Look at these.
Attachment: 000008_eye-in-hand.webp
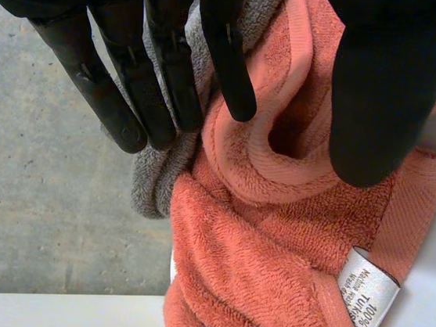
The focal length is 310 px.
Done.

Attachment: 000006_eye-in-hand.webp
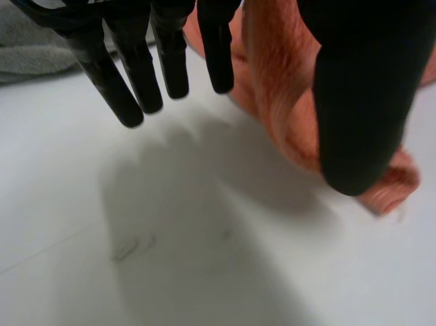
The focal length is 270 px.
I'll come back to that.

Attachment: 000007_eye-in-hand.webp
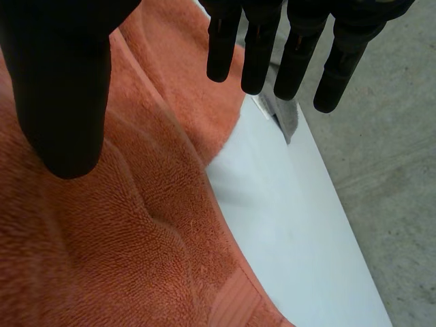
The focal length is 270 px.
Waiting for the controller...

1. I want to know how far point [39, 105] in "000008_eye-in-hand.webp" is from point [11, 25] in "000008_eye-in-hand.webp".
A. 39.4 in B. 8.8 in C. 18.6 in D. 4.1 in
D
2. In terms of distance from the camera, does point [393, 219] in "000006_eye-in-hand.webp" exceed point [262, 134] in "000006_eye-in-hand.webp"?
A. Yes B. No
B
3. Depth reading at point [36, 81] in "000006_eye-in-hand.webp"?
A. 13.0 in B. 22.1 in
A
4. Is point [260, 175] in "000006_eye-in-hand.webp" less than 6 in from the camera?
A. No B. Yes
A
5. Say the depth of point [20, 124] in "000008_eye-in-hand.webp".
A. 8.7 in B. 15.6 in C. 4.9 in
B
